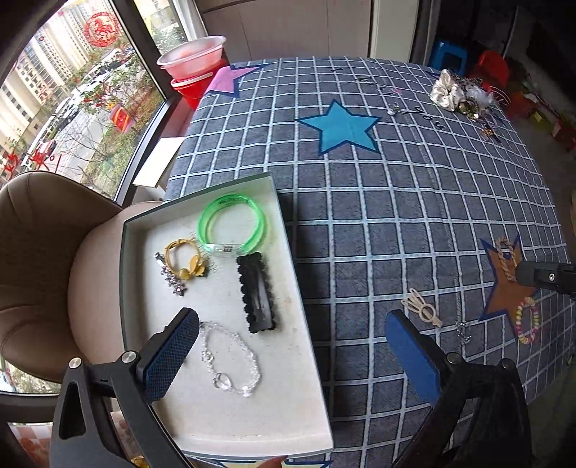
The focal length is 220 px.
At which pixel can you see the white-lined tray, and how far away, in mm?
[309, 424], 174 mm

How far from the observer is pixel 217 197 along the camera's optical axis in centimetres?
25.1

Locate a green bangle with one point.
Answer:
[232, 224]

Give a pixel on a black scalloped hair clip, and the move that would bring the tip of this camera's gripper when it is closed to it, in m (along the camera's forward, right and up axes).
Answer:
[256, 292], offset (0.088, -0.034, -0.012)

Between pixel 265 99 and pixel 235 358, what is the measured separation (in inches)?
15.85

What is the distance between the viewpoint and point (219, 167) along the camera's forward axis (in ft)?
0.952

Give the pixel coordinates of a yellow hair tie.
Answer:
(183, 259)

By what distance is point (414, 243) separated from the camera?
22.6 cm

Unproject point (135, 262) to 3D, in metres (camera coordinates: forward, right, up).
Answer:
(0.246, -0.208, -0.022)

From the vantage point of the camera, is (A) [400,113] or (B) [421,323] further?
(A) [400,113]

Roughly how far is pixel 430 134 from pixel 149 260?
46.1 cm

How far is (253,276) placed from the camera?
22.4 centimetres

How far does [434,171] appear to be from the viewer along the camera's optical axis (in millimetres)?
253

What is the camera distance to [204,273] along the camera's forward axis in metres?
0.236

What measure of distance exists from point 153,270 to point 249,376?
0.176 m

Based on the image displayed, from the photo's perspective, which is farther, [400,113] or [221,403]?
[400,113]

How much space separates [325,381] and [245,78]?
55.5 cm

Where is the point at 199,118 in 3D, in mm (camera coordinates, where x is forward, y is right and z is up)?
(335, -167, 233)

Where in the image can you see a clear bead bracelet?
[230, 360]

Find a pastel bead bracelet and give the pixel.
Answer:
(527, 322)

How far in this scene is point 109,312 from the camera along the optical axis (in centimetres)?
36.5

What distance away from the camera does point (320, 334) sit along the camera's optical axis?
20.8 centimetres
